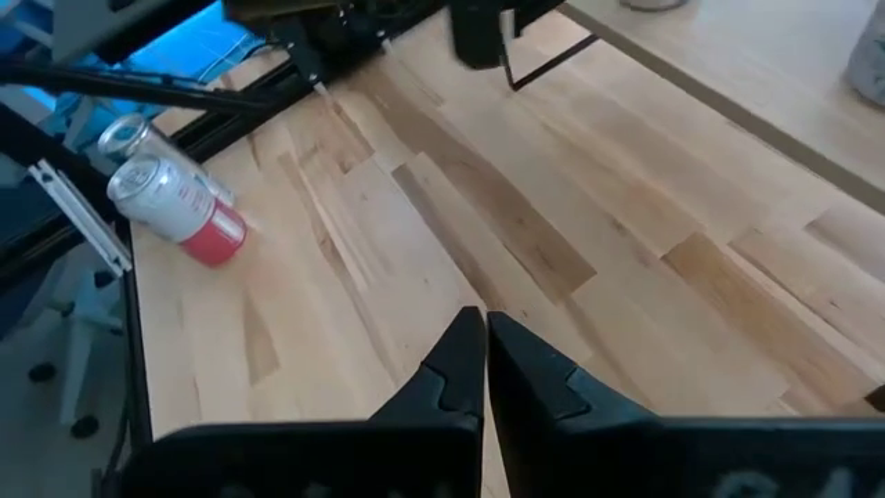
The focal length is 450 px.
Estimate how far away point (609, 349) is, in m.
0.324
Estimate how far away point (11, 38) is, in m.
2.029
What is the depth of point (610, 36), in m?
0.285
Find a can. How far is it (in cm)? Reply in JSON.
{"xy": [161, 198], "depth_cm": 40.4}
